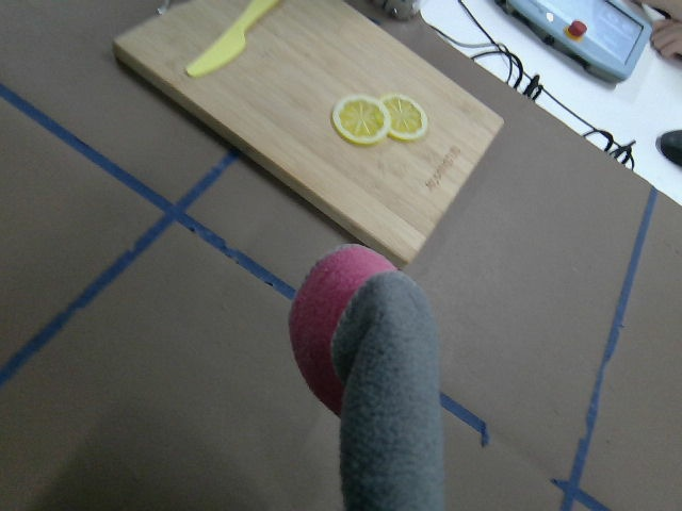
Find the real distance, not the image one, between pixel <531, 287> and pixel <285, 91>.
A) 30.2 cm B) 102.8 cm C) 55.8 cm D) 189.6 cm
A) 30.2 cm
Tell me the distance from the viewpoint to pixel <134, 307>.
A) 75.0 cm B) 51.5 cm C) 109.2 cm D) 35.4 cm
D) 35.4 cm
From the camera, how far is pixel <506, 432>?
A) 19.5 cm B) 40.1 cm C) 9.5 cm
B) 40.1 cm
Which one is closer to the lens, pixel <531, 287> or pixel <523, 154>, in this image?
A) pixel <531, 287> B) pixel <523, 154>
A) pixel <531, 287>
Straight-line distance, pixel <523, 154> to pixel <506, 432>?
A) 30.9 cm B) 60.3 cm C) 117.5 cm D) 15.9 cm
A) 30.9 cm
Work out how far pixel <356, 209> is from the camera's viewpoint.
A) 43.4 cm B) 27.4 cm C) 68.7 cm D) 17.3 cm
A) 43.4 cm
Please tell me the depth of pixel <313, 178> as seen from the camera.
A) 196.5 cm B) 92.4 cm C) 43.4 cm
C) 43.4 cm
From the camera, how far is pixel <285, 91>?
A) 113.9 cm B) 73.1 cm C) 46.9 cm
C) 46.9 cm
